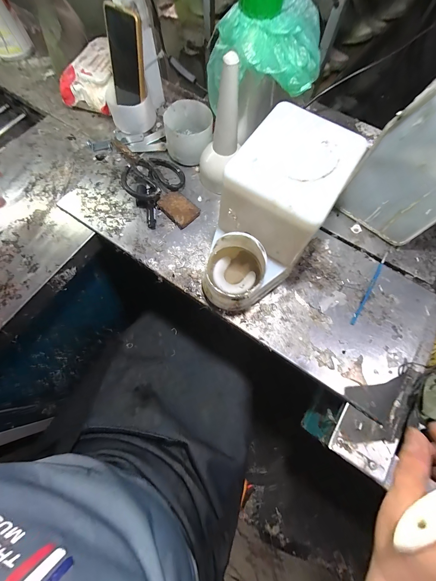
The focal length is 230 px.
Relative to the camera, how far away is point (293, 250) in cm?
31.5

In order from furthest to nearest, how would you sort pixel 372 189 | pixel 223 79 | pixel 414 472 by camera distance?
1. pixel 372 189
2. pixel 223 79
3. pixel 414 472

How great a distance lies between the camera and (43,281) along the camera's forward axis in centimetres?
38.9

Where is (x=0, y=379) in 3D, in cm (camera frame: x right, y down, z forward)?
(-46.8, 19.1, 49.8)

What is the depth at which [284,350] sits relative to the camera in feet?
1.183

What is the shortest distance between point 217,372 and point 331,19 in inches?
32.40

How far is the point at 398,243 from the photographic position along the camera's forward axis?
1.345 ft

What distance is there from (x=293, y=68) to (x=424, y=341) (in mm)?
453

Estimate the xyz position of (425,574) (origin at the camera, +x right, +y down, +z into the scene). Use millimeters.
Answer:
(150, 206, 168)

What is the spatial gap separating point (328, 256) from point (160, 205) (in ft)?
1.033

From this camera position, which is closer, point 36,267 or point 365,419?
point 365,419

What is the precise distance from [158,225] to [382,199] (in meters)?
0.383

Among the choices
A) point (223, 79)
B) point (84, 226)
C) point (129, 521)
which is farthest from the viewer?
point (84, 226)

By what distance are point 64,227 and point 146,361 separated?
1.026ft

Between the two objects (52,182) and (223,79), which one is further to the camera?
(52,182)

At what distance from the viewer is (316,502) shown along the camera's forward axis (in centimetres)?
84.8

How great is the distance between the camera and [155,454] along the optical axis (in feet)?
1.304

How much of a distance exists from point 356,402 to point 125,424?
373mm

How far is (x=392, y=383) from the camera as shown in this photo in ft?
1.142

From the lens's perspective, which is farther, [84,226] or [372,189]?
[84,226]

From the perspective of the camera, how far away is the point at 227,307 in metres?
0.362

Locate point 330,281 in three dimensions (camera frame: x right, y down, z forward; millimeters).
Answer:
(192, -15, 396)

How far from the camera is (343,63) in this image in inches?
28.38
